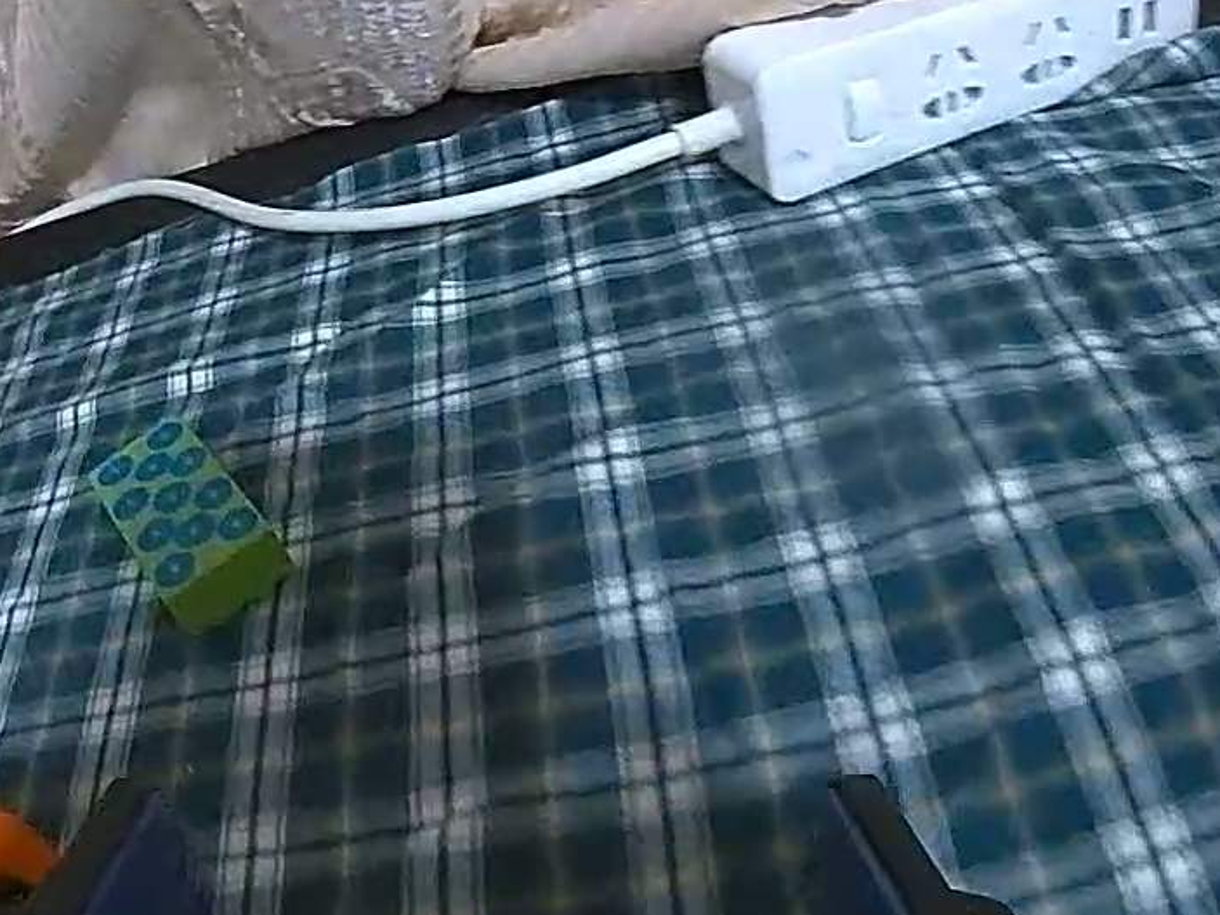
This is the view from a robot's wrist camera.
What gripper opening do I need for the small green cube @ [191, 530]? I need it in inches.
1.1 in, roughly.
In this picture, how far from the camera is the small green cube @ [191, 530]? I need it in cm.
The camera is 23.2 cm from the small green cube @ [191, 530].
